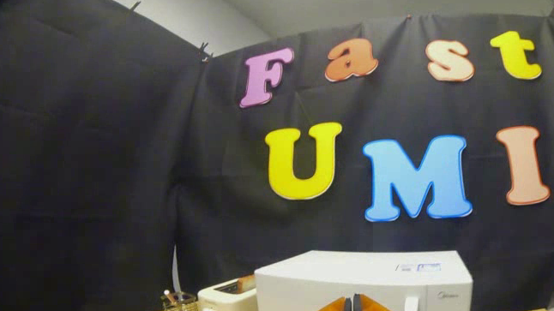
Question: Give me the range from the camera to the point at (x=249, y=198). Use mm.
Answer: About 1097 millimetres

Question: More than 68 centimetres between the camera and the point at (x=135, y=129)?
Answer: Yes

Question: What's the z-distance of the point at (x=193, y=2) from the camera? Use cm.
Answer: About 211.1 centimetres

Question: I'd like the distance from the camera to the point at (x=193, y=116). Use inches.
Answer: About 55.6 inches

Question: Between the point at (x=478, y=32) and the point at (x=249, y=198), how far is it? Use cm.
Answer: About 127.2 centimetres

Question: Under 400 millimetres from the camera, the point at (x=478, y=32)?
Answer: No

